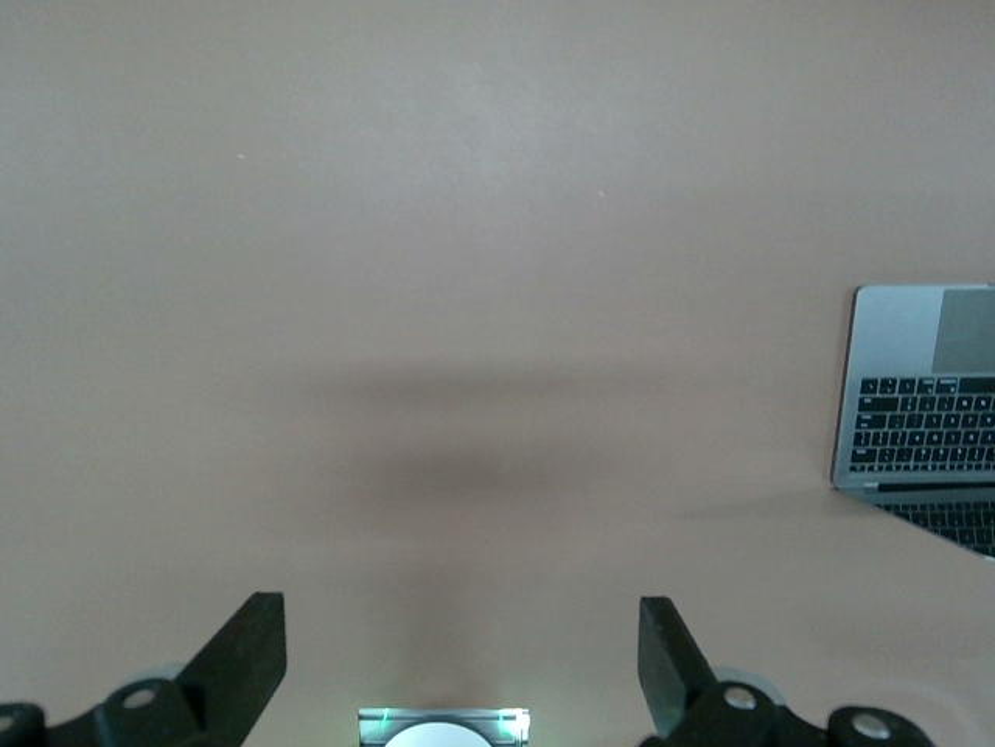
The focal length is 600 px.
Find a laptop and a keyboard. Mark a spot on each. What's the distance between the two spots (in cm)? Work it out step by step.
Laptop: pixel (913, 455), depth: about 61.5 cm
Keyboard: pixel (927, 424), depth: about 60.7 cm
Difference across the image: about 3.4 cm
Depth difference = 61.5 - 60.7 = 0.8 cm
Distance = sqrt(difference across the image^2 + depth difference^2) = sqrt(3.4^2 + 0.8^2) = 3.5 cm
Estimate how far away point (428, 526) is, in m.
0.63
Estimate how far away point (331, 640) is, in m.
0.66
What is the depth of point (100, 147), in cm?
53.8
